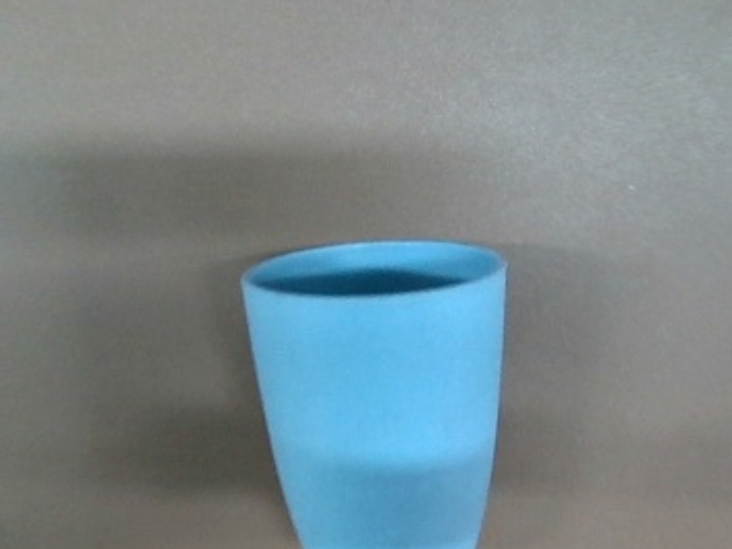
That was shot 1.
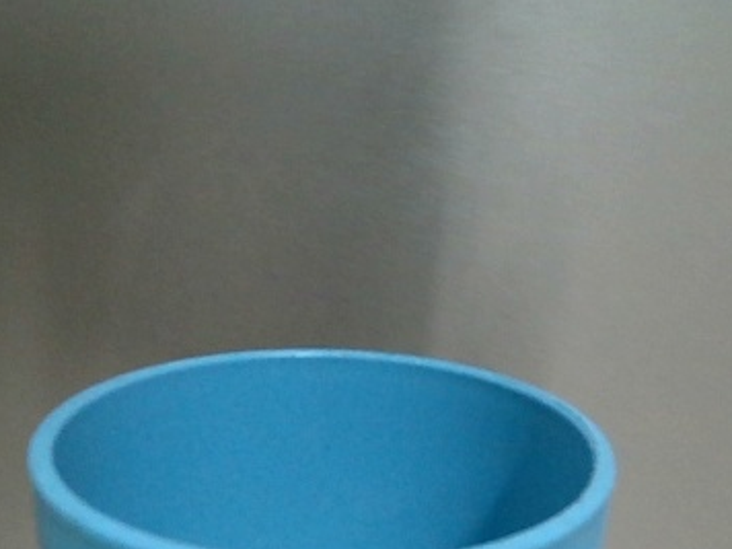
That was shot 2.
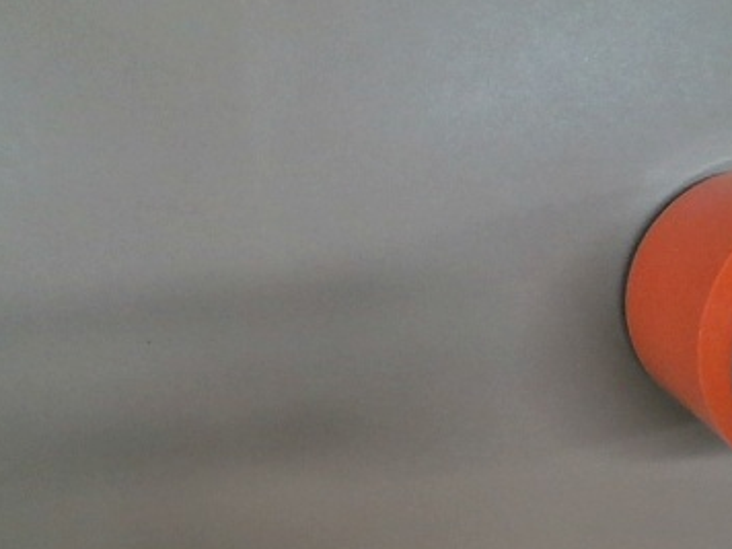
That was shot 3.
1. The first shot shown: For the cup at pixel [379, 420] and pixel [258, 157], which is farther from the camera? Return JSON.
{"value": "pixel [258, 157]"}
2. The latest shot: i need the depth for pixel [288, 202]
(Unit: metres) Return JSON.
{"value_m": 0.602}
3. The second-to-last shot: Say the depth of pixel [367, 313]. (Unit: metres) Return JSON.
{"value_m": 0.216}
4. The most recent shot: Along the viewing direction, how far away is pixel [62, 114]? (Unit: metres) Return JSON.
{"value_m": 0.608}
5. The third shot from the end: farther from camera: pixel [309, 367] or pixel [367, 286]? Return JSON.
{"value": "pixel [367, 286]"}
